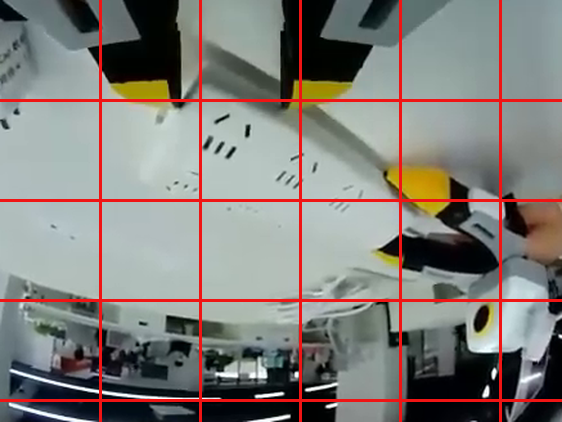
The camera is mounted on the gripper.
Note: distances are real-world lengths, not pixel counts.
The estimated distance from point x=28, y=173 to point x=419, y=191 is 301 mm.
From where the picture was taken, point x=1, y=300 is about 1414 mm away.
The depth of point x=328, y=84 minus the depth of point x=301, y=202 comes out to -84 mm.
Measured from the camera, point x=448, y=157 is 181 mm away.
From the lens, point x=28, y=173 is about 154 mm away.
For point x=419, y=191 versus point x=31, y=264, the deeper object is point x=31, y=264.
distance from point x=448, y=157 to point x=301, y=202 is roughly 125 mm
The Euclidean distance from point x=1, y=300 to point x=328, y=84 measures 3036 mm.
